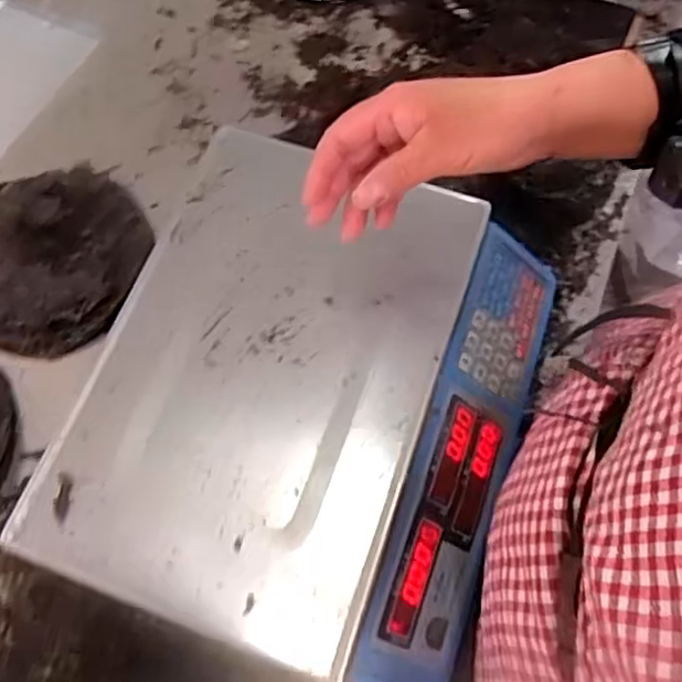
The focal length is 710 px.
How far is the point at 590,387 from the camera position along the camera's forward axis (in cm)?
39.2

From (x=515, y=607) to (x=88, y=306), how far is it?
1.604 ft

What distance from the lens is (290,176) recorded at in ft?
1.784

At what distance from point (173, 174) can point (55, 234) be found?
13.8cm

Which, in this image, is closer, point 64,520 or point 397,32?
point 64,520

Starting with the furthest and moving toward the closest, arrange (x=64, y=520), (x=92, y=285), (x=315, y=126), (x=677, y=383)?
(x=315, y=126) → (x=92, y=285) → (x=64, y=520) → (x=677, y=383)

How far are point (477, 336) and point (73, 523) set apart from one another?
305 millimetres

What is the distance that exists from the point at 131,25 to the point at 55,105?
14.3cm

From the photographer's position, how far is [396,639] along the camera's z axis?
0.492 meters

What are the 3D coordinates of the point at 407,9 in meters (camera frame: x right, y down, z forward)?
(0.083, -0.409, 0.816)

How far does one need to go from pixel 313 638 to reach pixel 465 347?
22.0 centimetres

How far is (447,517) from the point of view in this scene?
20.69 inches

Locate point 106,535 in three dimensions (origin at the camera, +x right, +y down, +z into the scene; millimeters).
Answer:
(-146, 117, 472)

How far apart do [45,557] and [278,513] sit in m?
0.144

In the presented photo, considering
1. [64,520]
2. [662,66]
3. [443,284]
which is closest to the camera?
[662,66]

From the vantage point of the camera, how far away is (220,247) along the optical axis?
0.533m

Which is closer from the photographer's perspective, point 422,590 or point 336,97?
point 422,590

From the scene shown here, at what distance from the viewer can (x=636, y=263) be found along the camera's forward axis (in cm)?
97.9

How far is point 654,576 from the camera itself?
248 mm

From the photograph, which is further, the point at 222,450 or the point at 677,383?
the point at 222,450

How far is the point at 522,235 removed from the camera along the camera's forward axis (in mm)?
725

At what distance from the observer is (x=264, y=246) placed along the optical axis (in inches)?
20.85

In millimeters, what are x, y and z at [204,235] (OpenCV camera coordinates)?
(-104, -82, 538)
